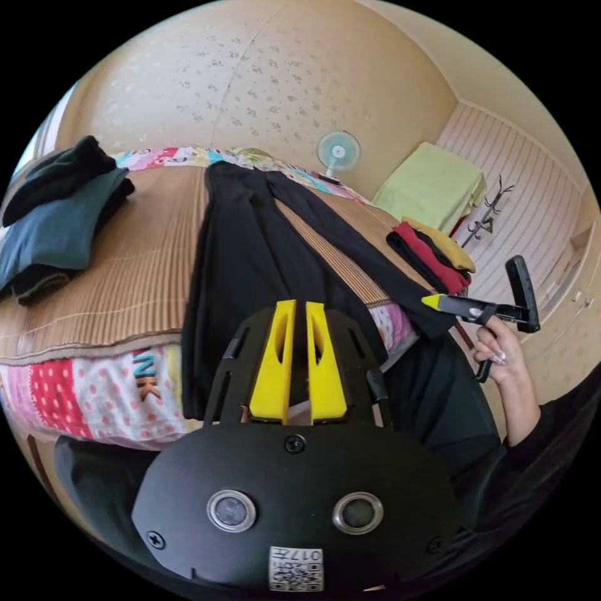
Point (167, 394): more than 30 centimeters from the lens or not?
no
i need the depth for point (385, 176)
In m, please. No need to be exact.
approximately 1.86 meters
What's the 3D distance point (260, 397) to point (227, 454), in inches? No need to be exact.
approximately 1 inch
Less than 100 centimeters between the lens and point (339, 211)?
yes
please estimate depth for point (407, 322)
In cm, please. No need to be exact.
approximately 34 centimeters
